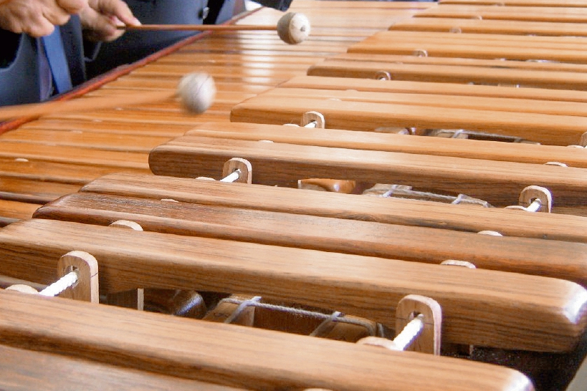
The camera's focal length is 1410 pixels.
The true width of the wooden peg near (x=426, y=319) is 1 inch.
The range from the camera to the rosewood marimba key near (x=307, y=279) is 33 inches.
